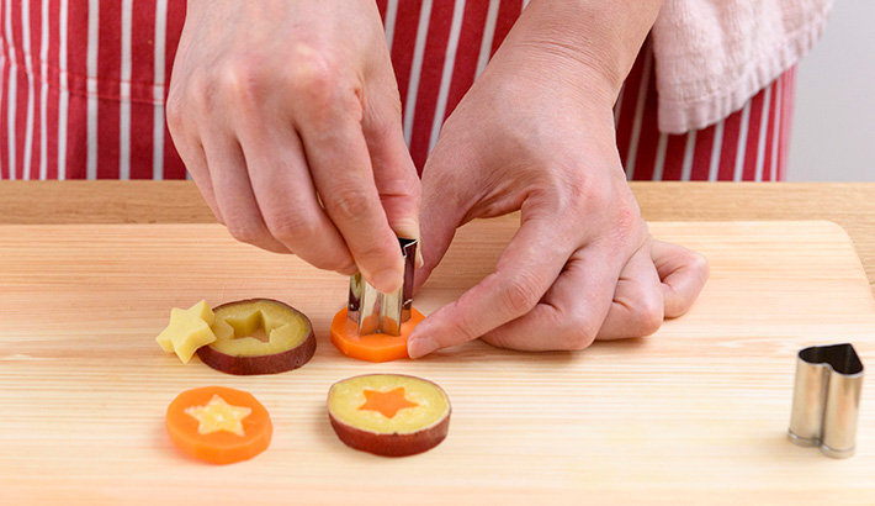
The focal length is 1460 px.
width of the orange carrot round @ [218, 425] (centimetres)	3.9
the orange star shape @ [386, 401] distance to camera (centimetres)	53.8
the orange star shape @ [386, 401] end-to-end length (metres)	0.021
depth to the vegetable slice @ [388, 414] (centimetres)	53.2
